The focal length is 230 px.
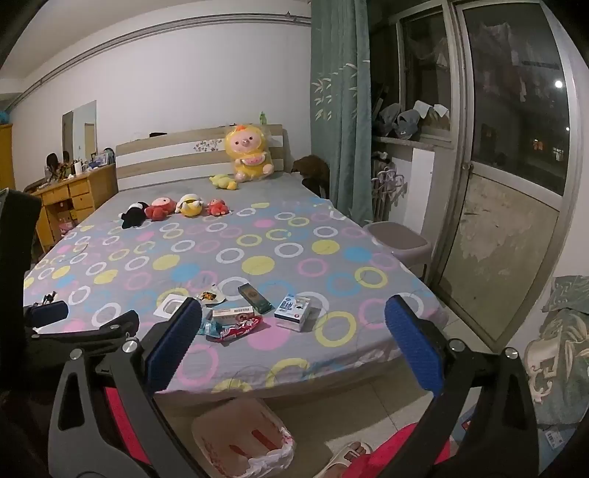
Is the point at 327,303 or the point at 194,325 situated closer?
the point at 194,325

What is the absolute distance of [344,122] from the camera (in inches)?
52.26

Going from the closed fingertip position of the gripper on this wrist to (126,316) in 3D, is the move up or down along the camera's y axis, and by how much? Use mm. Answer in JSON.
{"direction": "down", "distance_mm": 25}

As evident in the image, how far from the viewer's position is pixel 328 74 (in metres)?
1.534

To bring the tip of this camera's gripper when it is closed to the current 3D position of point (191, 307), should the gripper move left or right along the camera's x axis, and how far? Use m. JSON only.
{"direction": "left", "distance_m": 0.053}

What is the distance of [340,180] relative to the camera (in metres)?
1.525

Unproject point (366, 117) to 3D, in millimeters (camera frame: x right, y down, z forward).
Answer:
(436, -717, 1182)

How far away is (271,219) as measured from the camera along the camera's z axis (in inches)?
43.99

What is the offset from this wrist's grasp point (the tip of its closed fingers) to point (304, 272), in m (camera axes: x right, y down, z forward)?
(0.030, 0.078, 0.586)

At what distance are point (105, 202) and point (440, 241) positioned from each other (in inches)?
111.18

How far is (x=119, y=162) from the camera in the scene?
1.729 meters

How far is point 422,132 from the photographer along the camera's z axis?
1.139 m

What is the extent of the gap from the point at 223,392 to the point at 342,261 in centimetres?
55.3

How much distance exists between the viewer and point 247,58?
1.712 meters

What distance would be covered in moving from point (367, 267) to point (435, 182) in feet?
2.135

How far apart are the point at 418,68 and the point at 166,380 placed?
5.894 feet

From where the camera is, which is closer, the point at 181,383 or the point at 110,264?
the point at 181,383

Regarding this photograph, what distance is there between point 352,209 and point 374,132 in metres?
0.548

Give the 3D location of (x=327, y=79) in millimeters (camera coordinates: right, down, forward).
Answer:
(281, -1336, 1580)

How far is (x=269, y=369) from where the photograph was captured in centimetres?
40.3

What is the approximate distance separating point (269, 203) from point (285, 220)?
0.286 metres

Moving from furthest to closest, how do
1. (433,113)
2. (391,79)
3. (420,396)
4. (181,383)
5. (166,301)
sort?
(391,79) > (433,113) > (420,396) > (166,301) > (181,383)

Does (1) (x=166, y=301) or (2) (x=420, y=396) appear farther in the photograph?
(2) (x=420, y=396)

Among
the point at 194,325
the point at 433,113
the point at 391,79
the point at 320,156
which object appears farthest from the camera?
the point at 320,156

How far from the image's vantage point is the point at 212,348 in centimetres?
43.3

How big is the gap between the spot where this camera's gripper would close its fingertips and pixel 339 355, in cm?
38.8

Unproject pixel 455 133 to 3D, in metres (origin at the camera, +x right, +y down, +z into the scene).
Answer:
(0.846, -0.541, 0.876)
